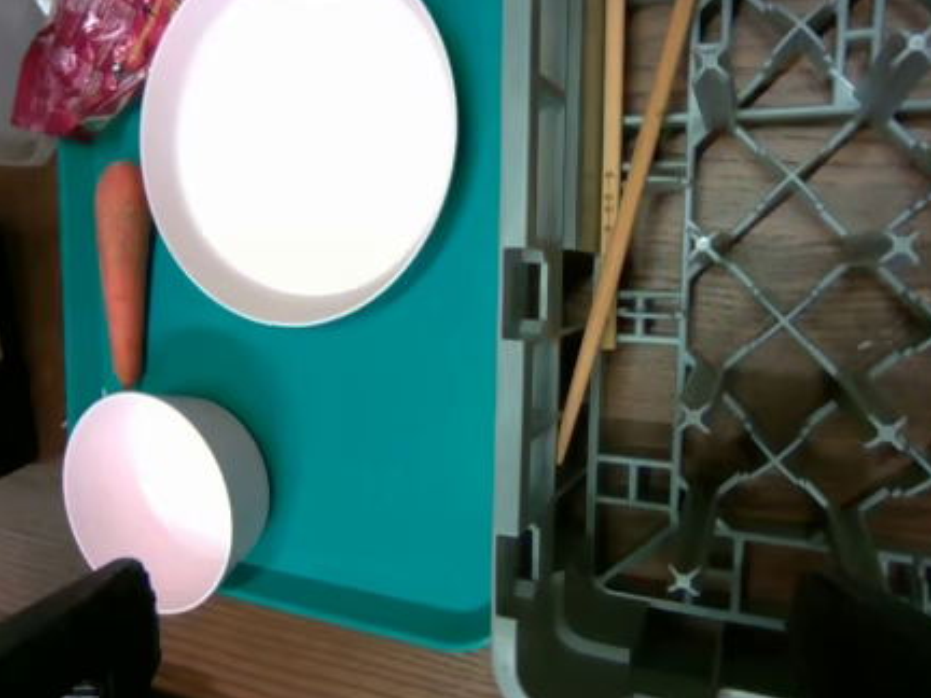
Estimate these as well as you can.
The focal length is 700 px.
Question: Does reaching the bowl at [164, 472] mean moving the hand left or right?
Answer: It's left for the bowl at [164, 472].

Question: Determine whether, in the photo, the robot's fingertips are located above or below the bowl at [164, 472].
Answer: In the photo, the robot's fingertips are below the bowl at [164, 472].

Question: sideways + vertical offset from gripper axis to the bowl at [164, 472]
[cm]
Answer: Move the gripper 18.5 centimeters left and 17.1 centimeters down.

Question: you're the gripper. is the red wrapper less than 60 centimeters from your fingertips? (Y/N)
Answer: Y

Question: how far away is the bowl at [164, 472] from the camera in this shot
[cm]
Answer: Looks like 41.4 centimeters.

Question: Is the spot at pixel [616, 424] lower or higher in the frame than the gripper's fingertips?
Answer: In the frame, the spot at pixel [616, 424] appears higher than the gripper's fingertips.

